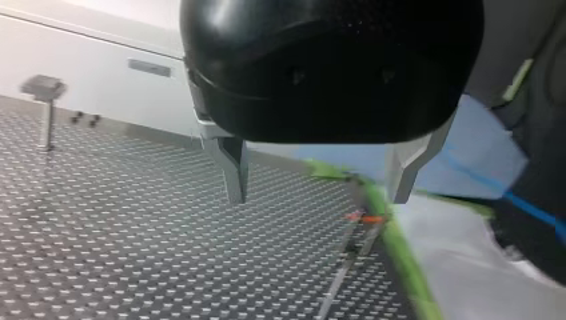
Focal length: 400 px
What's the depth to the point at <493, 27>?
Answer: approximately 1.255 meters
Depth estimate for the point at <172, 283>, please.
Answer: approximately 0.454 meters
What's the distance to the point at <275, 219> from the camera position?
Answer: approximately 0.630 meters
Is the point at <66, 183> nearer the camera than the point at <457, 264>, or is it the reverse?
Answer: the point at <66, 183>
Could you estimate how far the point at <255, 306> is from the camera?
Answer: approximately 0.460 meters
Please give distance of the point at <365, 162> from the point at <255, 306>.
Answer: approximately 0.585 meters
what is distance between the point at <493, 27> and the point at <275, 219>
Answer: approximately 1.043 meters
